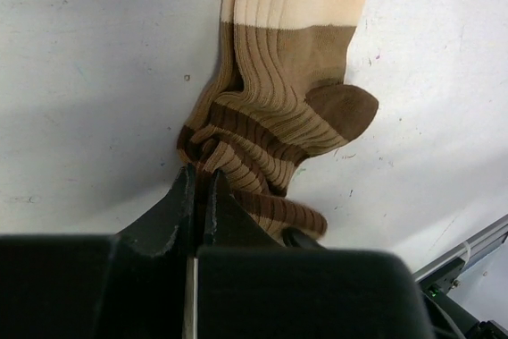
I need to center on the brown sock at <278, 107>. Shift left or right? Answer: right
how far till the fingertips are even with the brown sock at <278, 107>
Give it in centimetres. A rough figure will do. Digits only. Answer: 3
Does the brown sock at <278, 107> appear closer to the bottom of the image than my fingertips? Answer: no
